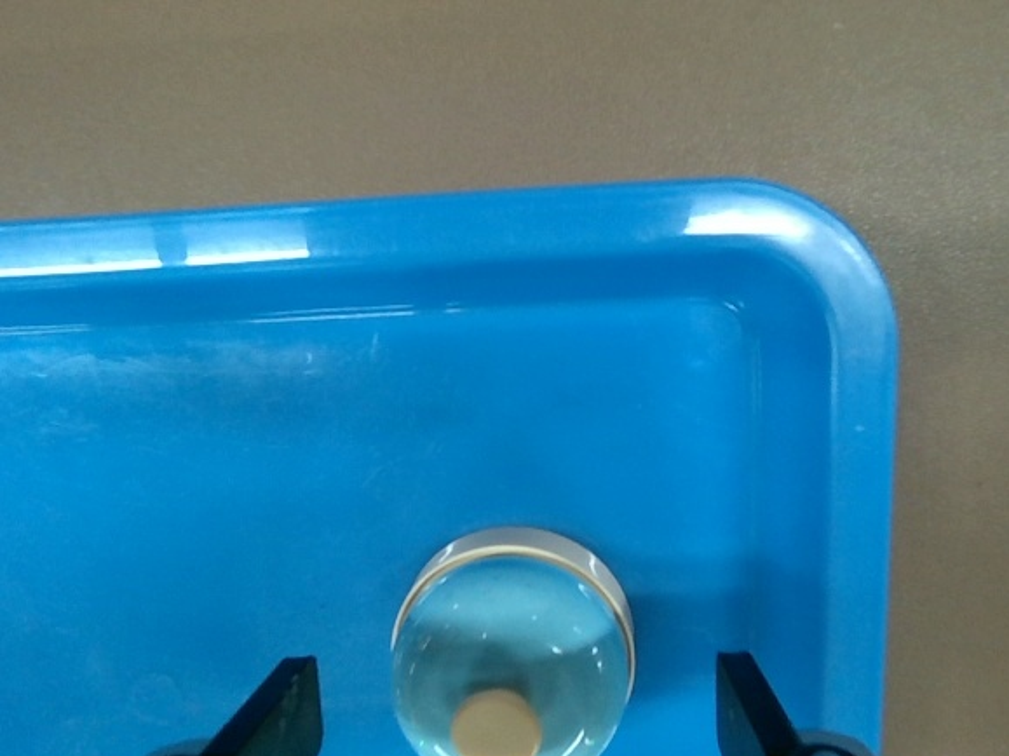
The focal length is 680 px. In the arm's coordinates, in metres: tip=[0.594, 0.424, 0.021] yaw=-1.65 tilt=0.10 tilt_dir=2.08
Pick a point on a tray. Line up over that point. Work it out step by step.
Tray: at (265, 405)
Where the gripper would land: (517, 666)
Gap right in the image ≈ -0.069 m
Gap up in the image ≈ 0.062 m
Image right, in the arm's axes = (cos(yaw), sin(yaw)) = (cos(-1.65), sin(-1.65)) = (-0.079, -0.997)
Image up, in the arm's axes = (-sin(yaw), cos(yaw)) = (0.997, -0.079)
Move = gap right × image right + gap up × image up = -0.069 × (-0.079, -0.997) + 0.062 × (0.997, -0.079) = (0.067, 0.064) m
Target = tip + move = (0.594, 0.424) + (0.067, 0.064) = (0.661, 0.488) m
Distance to move = √(0.067² + 0.064²) = 0.093 m
Lined up to begin with (within 0.02 m)? 0.093 ≥ 0.02, so no
